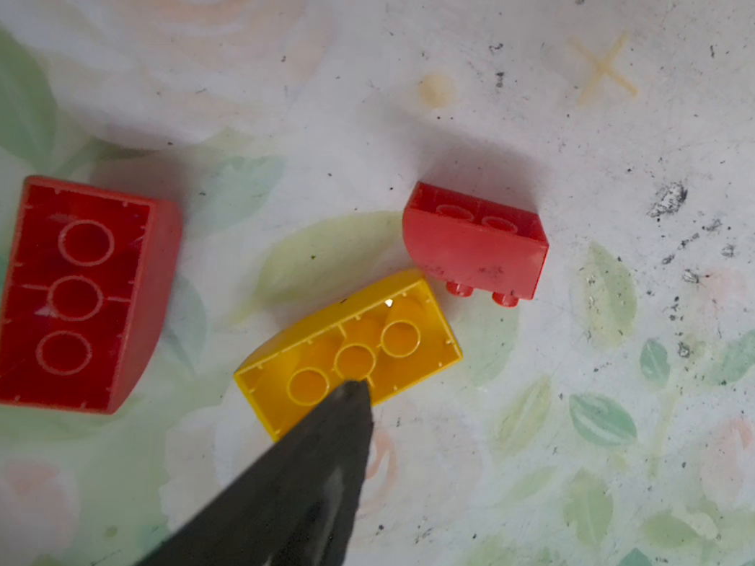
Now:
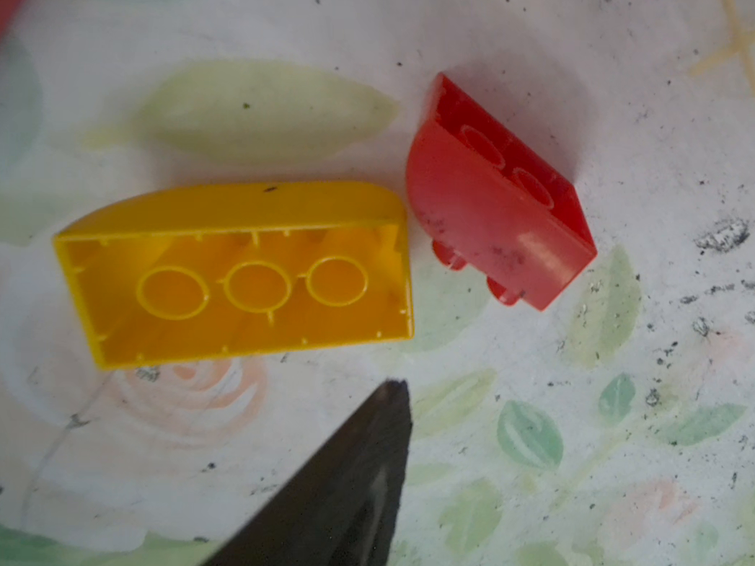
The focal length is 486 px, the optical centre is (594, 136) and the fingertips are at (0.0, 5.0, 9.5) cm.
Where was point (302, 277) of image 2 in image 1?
[379, 346]
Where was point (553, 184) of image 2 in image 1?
[519, 218]
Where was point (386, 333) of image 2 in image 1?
[445, 361]
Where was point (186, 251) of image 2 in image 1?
[307, 356]
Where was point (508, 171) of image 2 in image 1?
[477, 220]
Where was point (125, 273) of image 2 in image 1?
[278, 383]
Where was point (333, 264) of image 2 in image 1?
[393, 327]
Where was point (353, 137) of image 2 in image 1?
[382, 247]
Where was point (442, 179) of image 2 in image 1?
[428, 239]
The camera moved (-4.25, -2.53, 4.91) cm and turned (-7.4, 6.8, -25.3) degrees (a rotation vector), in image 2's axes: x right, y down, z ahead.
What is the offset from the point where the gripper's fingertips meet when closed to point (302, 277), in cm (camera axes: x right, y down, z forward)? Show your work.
Same point in image 1: (379, 346)
Lens distortion: small
Corrected for the turn = (379, 346) rotated by (7.4, -6.8, 25.3) degrees = (256, 162)
Parallax in y = 162 − 277 = -115 px
Pixels from centre = 162 − 136 = 26 px
Depth = (focal length × move down − pixels from centre × move ahead) ÷ parallax = (486 × (-2.53) − 26 × 4.91) ÷ (-115) = (-1229.58 − 127.66) ÷ (-115) = -1357.24 ÷ (-115) = 11.8 cm
Right of the camera ≈ -7.1 cm
Down from the camera ≈ 3.2 cm
From the fingertips = (right, down, depth) − fingertips = (-7.1, 3.2, 11.8) − (0.0, 5.0, 9.5) = (-7.1, -1.8, 2.3) cm
Would closing now pinch that exact spot? no
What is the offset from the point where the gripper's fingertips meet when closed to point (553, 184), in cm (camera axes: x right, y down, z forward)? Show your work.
Same point in image 1: (519, 218)
Lens distortion: small
Corrected for the turn = (519, 218) rotated by (7.4, -6.8, 25.3) degrees = (446, 105)
Parallax in x = 446 − 553 = -107 px
Pixels from centre = 446 − 594 = -148 px
Depth = (focal length × move right − pixels from centre × move ahead) ÷ parallax = (486 × (-4.25) − (-148) × 4.91) ÷ (-107) = (-2065.5 − (-726.68)) ÷ (-107) = -1338.82 ÷ (-107) = 12.5 cm
Right of the camera = (x − centre x) × depth ÷ focal length = (553 − 594) × 12.5 ÷ 486 = -1.1 cm
Down from the camera = (y − centre y) × depth ÷ focal length = (184 − 136) × 12.5 ÷ 486 = 1.2 cm
From the fingertips = (right, down, depth) − fingertips = (-1.1, 1.2, 12.5) − (0.0, 5.0, 9.5) = (-1.1, -3.8, 3.0) cm
Would closing now pinch that exact spot? no
